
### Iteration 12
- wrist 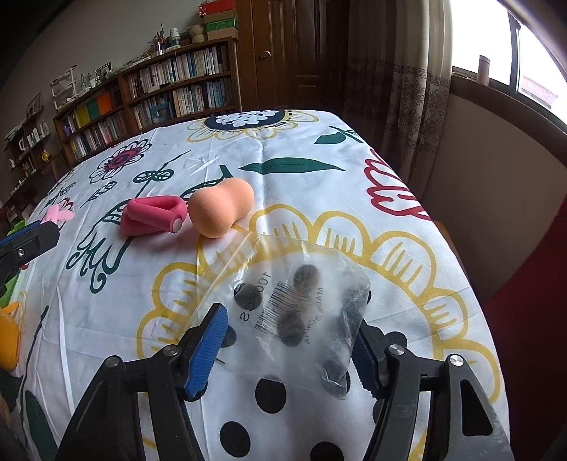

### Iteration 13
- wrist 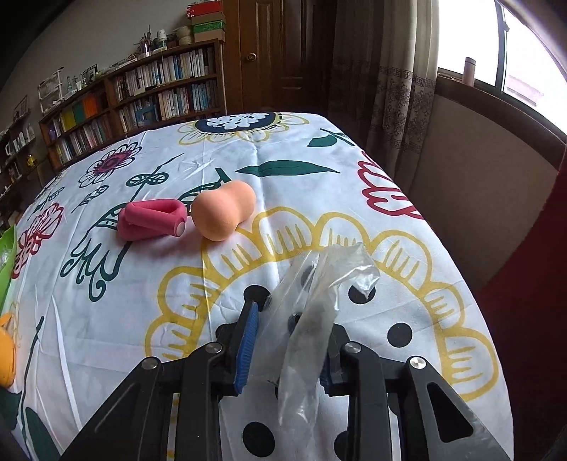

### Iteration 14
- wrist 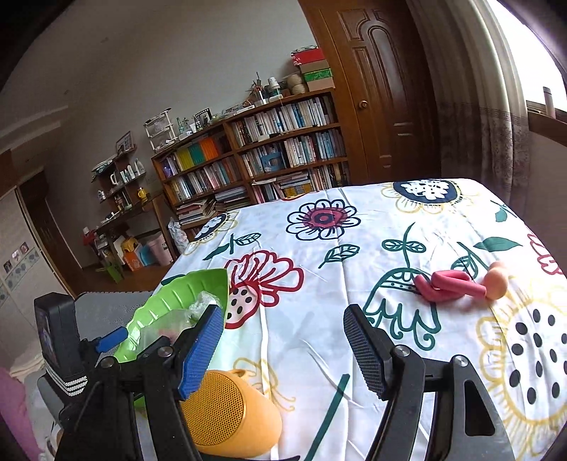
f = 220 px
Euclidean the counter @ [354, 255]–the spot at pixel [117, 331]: 35.8cm.
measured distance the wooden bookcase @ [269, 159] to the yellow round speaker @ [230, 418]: 165.3cm.
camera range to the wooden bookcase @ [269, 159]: 155.5cm.
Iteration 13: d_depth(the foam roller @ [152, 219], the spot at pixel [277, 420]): 5.9cm.
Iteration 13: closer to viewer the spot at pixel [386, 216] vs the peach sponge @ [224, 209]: The peach sponge @ [224, 209].
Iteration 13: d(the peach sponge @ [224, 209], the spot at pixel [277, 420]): 13.3cm.
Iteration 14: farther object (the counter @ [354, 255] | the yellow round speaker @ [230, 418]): The counter.
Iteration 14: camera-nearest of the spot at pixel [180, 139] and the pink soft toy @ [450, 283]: The pink soft toy @ [450, 283].
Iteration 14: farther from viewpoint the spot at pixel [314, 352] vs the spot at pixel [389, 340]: The spot at pixel [314, 352].
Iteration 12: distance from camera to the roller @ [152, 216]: 14.8cm.
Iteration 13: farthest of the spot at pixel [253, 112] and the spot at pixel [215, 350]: The spot at pixel [253, 112].
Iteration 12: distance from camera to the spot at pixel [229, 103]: 121.7cm.
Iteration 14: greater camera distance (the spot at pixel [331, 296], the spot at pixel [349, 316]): The spot at pixel [331, 296].
